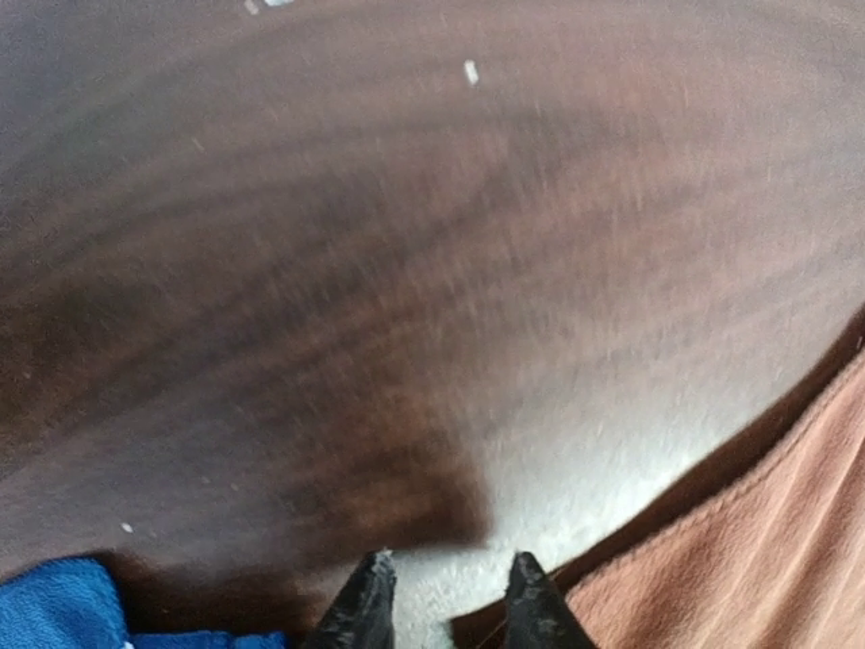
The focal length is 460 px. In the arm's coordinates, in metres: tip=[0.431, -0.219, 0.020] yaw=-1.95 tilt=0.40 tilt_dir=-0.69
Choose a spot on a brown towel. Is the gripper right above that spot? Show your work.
Brown towel: at (761, 568)
Where the gripper would land: (443, 550)
Error right in the image ≈ 0.115 m
Error up in the image ≈ -0.031 m
Image right, in the arm's axes = (cos(yaw), sin(yaw)) = (cos(-1.95), sin(-1.95)) = (-0.370, -0.929)
Image up, in the arm's axes = (-sin(yaw), cos(yaw)) = (0.929, -0.370)
Move = error right × image right + error up × image up = 0.115 × (-0.370, -0.929) + (-0.031) × (0.929, -0.370) = (-0.071, -0.095) m
Goal = tip + move = (0.431, -0.219) + (-0.071, -0.095) = (0.360, -0.314) m
Distance to move = √((-0.071)² + (-0.095)²) = 0.119 m
Lined up (within 0.02 m)? 0.119 ≥ 0.02, so no
